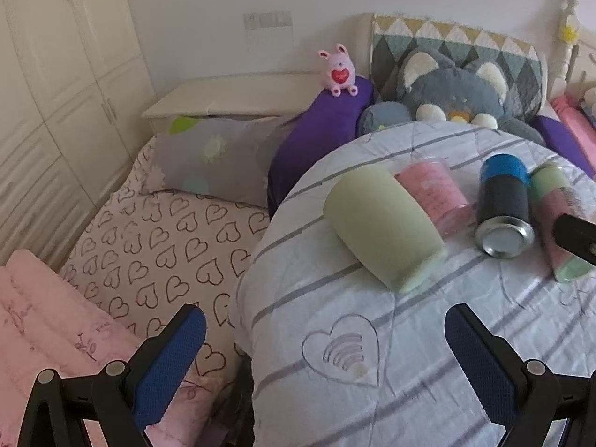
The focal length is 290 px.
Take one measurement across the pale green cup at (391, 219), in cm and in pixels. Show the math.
True span ≈ 7.3 cm
Edge pixels: (353, 254), (414, 199)
Span in pixels = √((414 - 353)² + (254 - 199)²) = 82 px
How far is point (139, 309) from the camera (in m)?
0.721
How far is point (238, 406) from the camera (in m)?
0.634
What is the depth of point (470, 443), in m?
0.155
